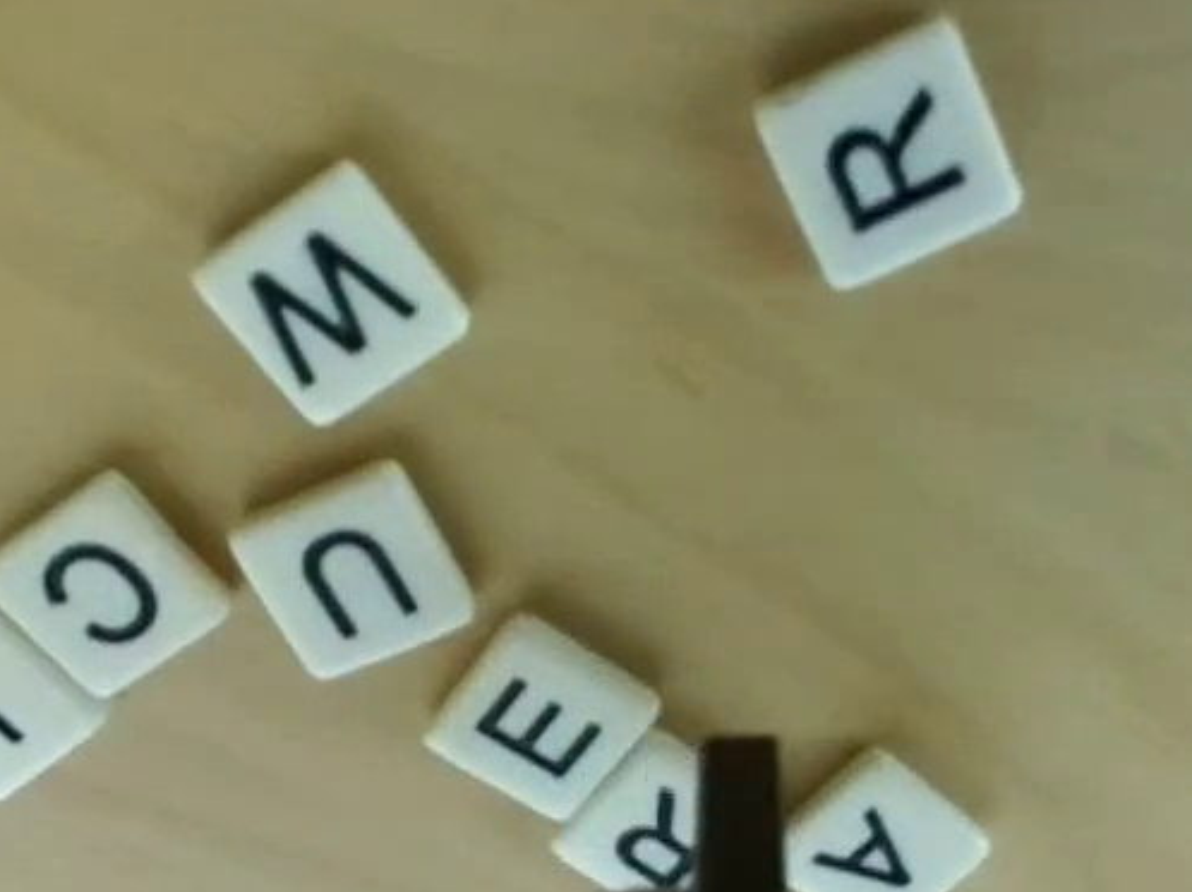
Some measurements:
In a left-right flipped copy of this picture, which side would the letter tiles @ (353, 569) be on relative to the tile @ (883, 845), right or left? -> Right
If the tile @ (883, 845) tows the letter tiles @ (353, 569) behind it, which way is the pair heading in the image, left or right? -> Right
